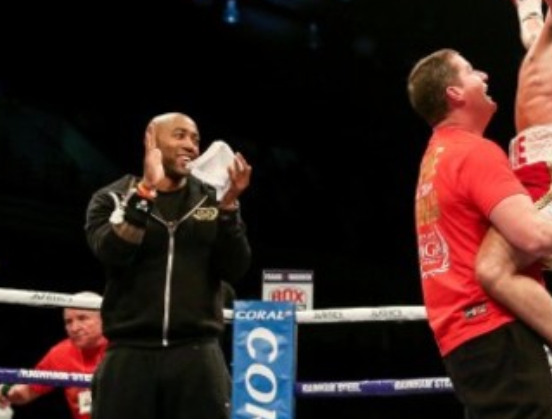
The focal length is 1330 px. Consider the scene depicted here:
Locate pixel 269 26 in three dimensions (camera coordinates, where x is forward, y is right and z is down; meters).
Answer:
(14.46, -0.07, -1.96)

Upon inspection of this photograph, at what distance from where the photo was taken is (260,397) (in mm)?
4341

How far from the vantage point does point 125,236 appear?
3.26 meters

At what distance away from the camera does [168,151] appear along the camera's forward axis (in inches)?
134

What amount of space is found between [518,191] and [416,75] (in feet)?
1.30

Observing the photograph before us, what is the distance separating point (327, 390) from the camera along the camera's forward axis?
4348 millimetres

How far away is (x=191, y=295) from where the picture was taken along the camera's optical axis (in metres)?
3.38

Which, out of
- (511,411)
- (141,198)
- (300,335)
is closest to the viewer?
(511,411)

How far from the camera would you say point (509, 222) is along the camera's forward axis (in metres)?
2.63

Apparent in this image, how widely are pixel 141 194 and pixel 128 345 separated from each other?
0.39m

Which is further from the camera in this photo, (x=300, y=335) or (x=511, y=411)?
(x=300, y=335)

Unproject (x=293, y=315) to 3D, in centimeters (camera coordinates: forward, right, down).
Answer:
(441, 6, 35)

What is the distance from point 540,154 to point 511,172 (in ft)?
0.64

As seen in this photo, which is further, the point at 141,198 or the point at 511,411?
the point at 141,198

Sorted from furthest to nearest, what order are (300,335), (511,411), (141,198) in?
(300,335)
(141,198)
(511,411)

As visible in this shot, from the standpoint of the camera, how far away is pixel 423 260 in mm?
2842

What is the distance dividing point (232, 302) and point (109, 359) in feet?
3.26

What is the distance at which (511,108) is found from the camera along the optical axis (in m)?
13.4

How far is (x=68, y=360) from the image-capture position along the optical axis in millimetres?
4928

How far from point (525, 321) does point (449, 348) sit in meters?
0.17

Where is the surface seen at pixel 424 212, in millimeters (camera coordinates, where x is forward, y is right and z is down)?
(2821, 316, 5)

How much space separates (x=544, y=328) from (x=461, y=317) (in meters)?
0.17
